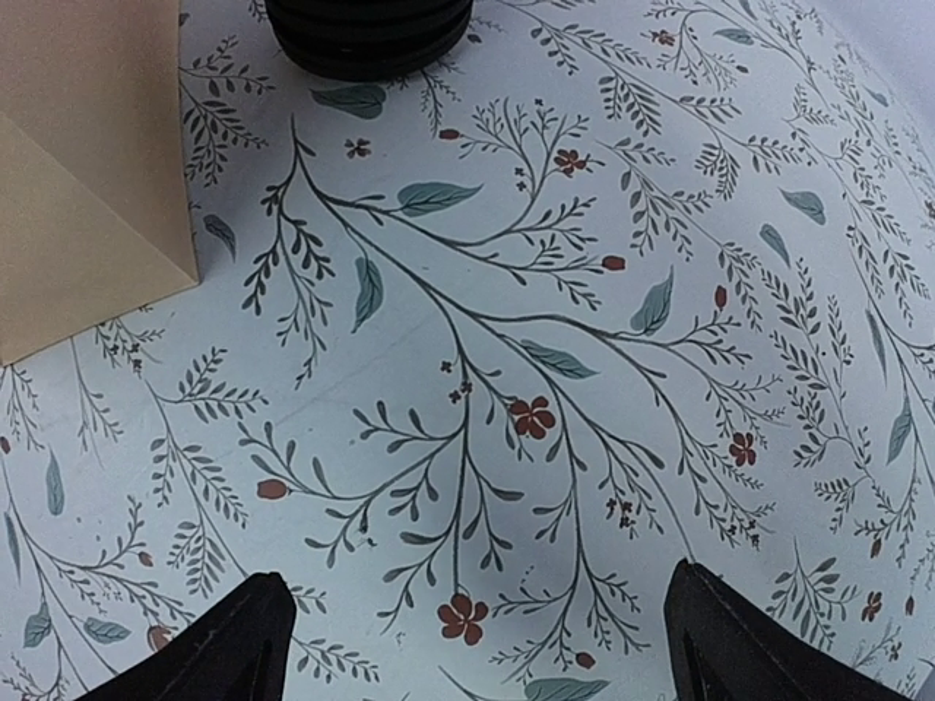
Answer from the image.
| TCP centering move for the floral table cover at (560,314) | right by 3.2 centimeters / up by 2.1 centimeters |
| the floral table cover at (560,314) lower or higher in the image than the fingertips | higher |
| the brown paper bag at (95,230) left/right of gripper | left |
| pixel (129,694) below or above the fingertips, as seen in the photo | below |
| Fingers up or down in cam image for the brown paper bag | up |
